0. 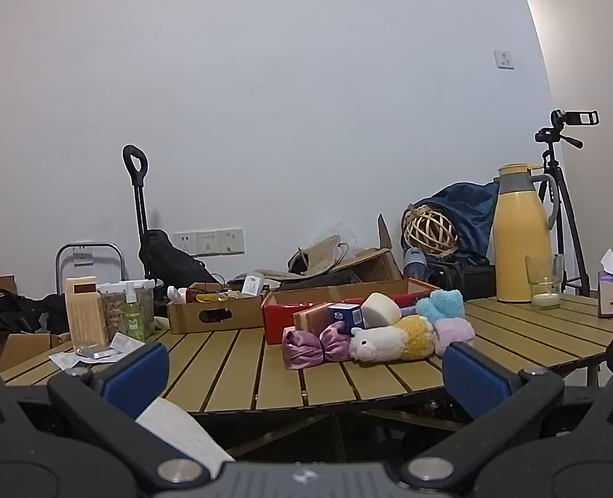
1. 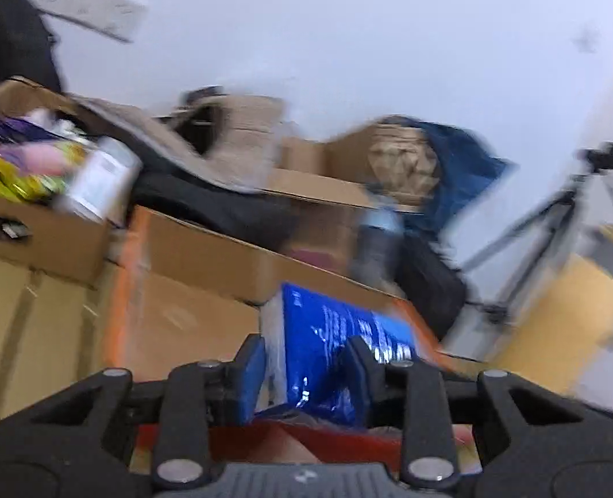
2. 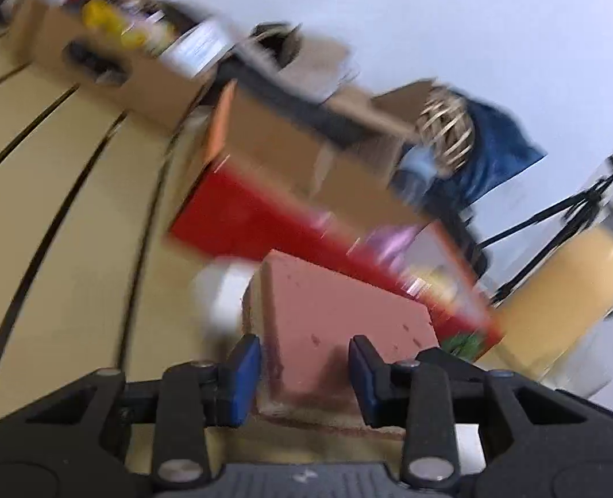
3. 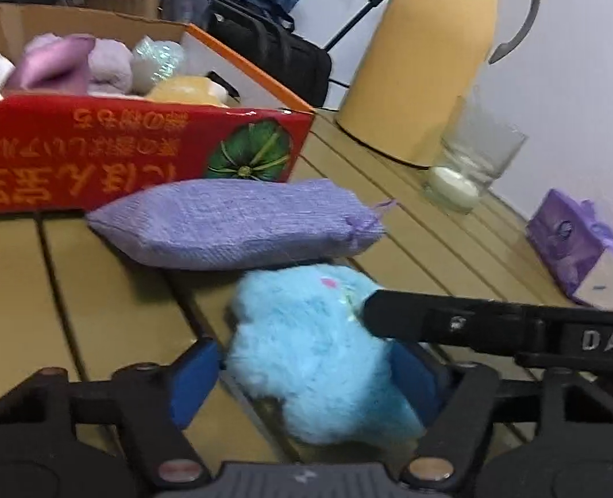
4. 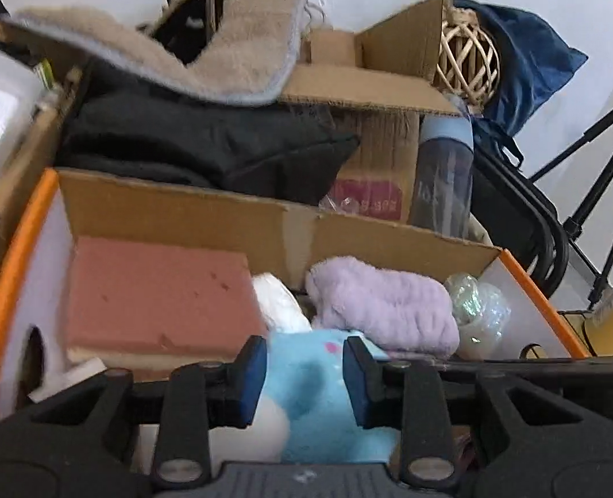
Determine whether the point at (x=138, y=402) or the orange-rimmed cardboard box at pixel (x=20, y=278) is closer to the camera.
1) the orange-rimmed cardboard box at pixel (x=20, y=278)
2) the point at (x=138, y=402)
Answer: 2
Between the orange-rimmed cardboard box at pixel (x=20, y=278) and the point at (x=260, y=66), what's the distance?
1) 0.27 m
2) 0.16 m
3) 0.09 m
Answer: 1
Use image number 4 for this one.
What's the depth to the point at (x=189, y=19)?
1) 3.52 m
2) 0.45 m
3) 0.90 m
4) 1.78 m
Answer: 2
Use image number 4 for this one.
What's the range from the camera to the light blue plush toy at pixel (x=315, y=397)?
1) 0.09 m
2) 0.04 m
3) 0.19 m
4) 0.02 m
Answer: 3
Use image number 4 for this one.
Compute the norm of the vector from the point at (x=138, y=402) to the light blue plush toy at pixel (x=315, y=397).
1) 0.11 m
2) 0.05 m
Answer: 1
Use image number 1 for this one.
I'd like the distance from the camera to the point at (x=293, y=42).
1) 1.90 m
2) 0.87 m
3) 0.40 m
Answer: 2
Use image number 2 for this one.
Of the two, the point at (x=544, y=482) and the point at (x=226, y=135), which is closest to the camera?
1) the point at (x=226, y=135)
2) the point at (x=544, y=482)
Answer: 2
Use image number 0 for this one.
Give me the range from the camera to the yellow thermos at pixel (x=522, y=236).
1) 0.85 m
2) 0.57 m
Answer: 1
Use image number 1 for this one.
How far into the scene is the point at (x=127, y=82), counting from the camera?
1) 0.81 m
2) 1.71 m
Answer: 1
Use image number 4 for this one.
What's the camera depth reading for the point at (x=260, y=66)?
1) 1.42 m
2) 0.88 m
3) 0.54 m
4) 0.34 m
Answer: 4
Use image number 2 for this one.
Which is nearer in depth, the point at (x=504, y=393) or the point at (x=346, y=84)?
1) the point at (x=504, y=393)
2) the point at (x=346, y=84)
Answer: 1
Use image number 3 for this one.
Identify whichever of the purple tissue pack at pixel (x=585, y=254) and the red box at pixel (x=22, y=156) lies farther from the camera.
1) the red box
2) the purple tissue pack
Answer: 2
